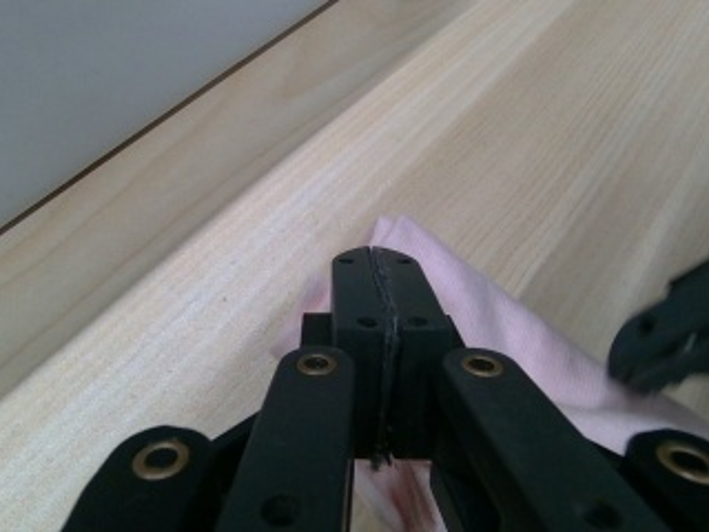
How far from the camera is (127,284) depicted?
130 mm

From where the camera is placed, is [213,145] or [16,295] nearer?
[16,295]

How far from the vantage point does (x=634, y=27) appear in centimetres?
21.6

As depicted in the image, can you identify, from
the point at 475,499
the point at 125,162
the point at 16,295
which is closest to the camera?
the point at 475,499

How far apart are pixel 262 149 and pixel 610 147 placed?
0.124 m

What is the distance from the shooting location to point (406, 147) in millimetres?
166

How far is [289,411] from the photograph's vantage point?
5.0 centimetres

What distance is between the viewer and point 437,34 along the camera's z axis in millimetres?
199

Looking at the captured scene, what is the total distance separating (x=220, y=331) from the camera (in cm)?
12.7

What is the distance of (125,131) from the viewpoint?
0.148 meters

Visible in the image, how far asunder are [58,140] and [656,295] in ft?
0.587

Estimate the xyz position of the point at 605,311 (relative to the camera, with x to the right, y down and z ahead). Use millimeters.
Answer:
(73, 13, 144)

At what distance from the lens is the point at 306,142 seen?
16.2cm

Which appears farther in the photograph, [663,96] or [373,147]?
[663,96]

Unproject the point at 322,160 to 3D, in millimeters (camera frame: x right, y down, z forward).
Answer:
(-11, -35, 159)

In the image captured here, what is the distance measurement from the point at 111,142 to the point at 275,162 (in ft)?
0.168

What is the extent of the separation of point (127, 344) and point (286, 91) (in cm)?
10.4
